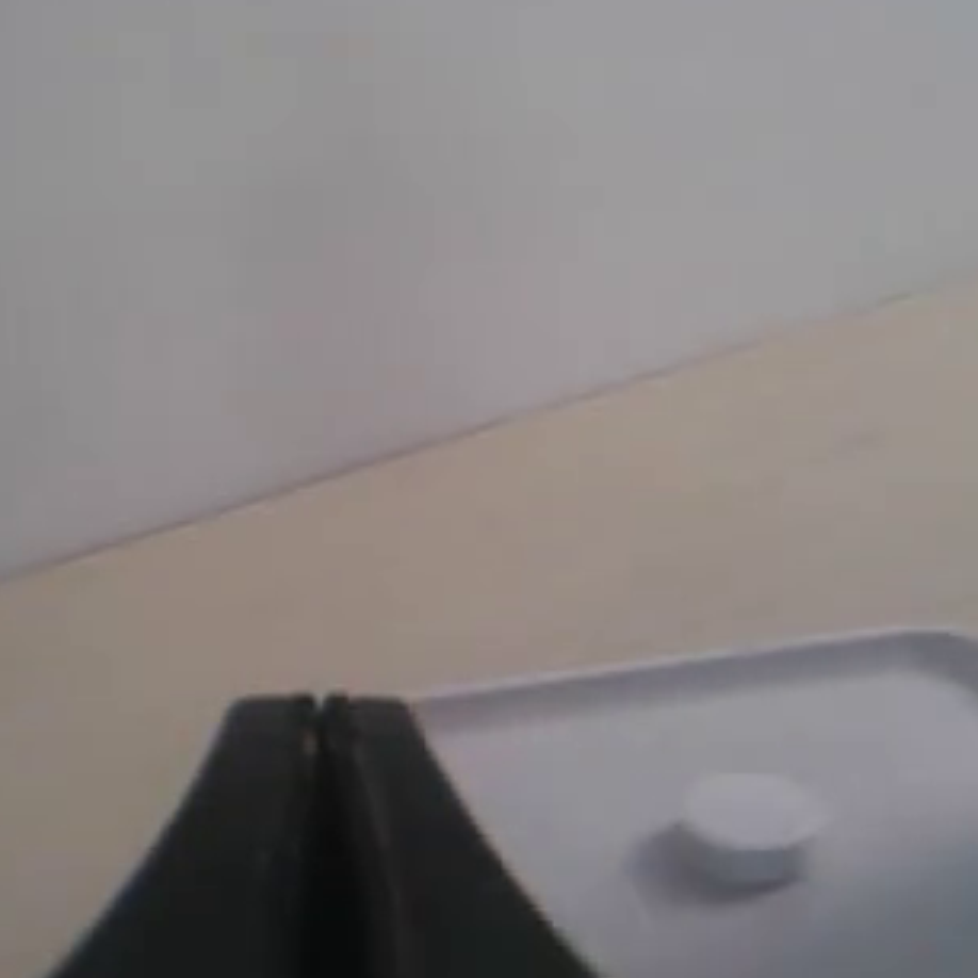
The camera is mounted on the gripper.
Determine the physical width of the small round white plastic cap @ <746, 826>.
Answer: The width across the small round white plastic cap @ <746, 826> works out to 38 millimeters.
